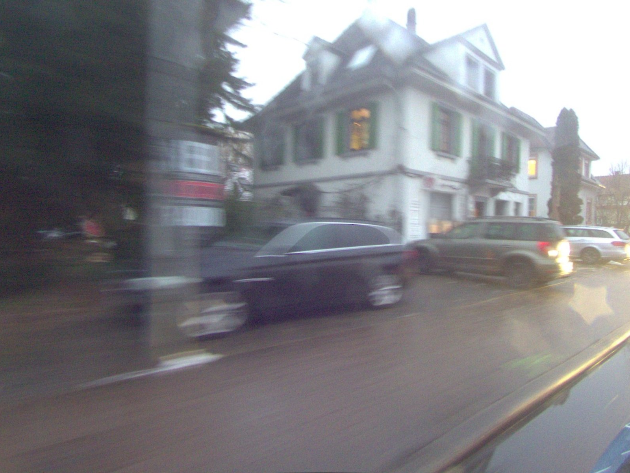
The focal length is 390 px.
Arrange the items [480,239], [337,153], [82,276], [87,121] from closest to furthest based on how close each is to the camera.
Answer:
[87,121]
[82,276]
[480,239]
[337,153]

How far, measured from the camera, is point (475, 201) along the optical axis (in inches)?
645

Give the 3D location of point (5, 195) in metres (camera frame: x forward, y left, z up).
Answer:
(5.51, 4.28, 0.55)

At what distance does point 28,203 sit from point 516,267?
384 inches

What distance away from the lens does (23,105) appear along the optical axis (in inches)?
194

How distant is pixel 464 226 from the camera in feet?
32.9

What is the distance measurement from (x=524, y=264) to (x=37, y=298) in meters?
9.47

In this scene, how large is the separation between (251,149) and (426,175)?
10431 millimetres

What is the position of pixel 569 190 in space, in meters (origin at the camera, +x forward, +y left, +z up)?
(20.92, -13.88, 2.41)

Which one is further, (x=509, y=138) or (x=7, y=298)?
(x=509, y=138)

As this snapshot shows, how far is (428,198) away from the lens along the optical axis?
14.1 metres

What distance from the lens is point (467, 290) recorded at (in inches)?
324

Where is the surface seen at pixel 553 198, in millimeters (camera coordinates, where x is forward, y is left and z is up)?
(21412, -13308, 2061)

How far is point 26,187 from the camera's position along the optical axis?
5.33 meters

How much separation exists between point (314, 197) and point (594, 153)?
74.7ft

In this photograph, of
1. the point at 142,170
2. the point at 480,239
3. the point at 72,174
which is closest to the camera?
the point at 72,174

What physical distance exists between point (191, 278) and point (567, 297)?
24.0ft

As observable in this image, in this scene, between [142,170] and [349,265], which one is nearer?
[349,265]

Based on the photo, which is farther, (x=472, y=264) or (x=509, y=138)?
(x=509, y=138)

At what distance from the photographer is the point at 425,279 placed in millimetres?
9549

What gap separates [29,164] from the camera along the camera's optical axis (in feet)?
16.5

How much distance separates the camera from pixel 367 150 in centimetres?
1454

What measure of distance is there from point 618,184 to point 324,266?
28601 millimetres
